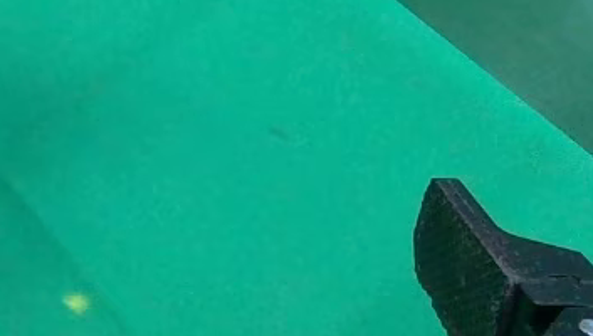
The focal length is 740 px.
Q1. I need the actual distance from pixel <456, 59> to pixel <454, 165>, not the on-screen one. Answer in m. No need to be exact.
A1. 0.09 metres

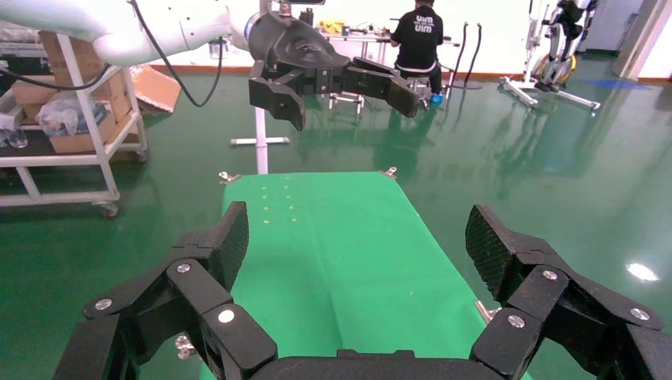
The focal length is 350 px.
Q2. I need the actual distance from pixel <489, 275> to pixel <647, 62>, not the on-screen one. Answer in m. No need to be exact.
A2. 5.04 metres

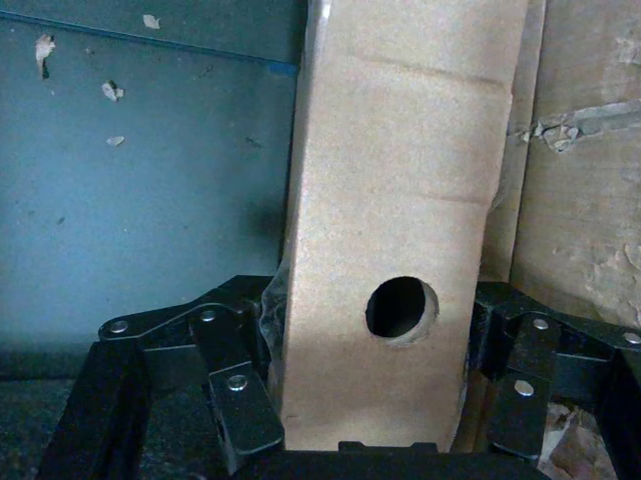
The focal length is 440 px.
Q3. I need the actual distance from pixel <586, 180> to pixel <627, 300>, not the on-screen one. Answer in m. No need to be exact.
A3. 0.04 metres

